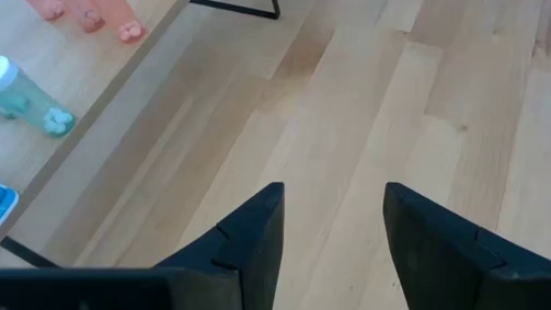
Point (x=519, y=136) or point (x=15, y=159), which one's closer? -> point (x=15, y=159)
Estimate how far from the lens point (x=245, y=114) is. I need it in centimeters. -> 43.0
the camera and point (x=357, y=84) less than 20 centimeters apart? Reply YES or NO. -> NO
Depth reading at point (x=169, y=105) (centimeters)? -> 46.0
Give me the range from the camera to point (x=122, y=148). I need it in centimeters. -> 44.5
dist point (x=519, y=136) to point (x=245, y=114) (centimeters)? -> 30.1
